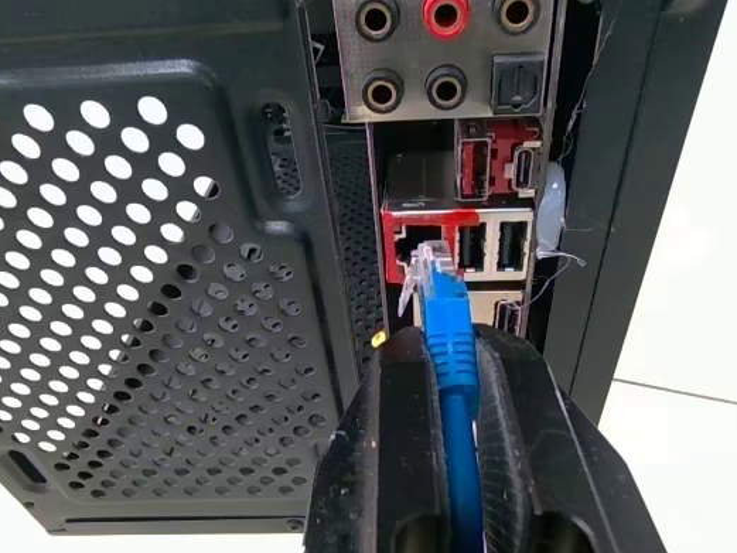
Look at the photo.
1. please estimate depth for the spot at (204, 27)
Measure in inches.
3.6
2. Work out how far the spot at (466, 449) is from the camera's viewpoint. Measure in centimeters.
7.6
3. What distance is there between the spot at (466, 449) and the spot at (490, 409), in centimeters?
0.8
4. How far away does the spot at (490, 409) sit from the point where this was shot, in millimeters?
73
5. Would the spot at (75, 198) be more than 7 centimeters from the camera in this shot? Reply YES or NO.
YES
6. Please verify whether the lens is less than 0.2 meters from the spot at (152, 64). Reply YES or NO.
YES
